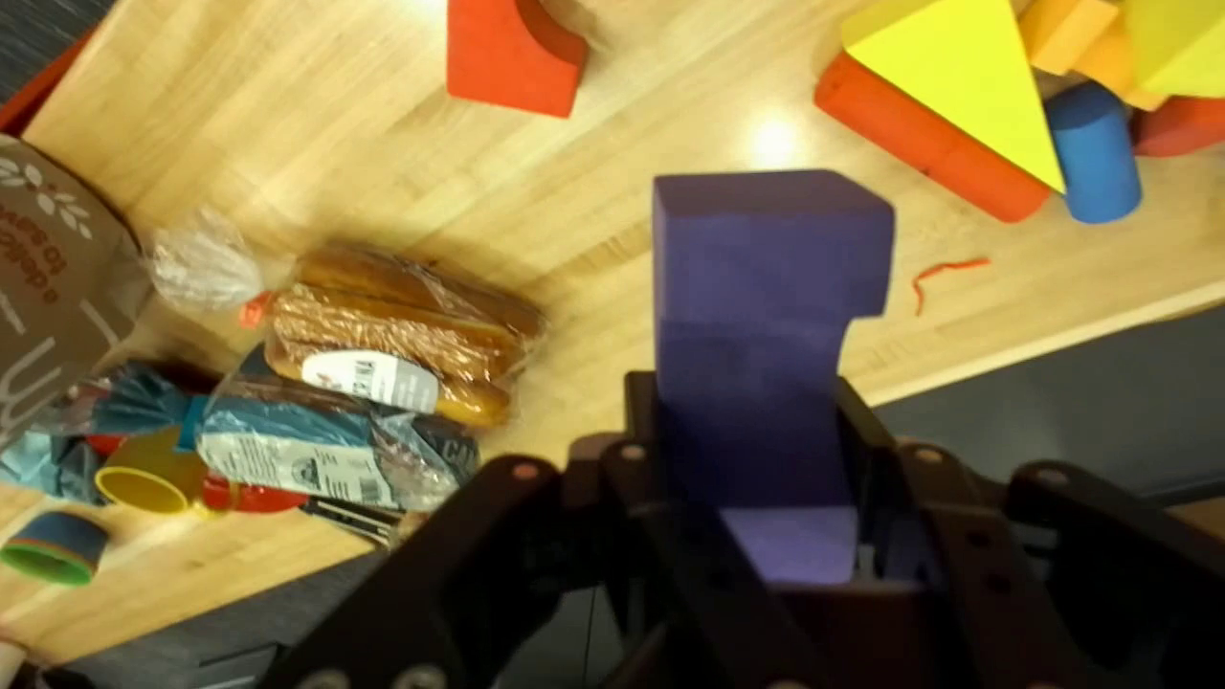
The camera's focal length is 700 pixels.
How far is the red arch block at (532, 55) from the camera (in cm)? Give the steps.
Real size ~ 7.6 cm
Endpoints: (448, 39), (584, 65)
Size in the image = sqrt((584 - 448)**2 + (65 - 39)**2) = 138 px
Depth = focal length * real size / size in the image = 700 * 7.6 / 138 = 38.6 cm
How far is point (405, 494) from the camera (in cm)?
63.4
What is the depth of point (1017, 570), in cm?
8.9
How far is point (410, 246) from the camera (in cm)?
55.1
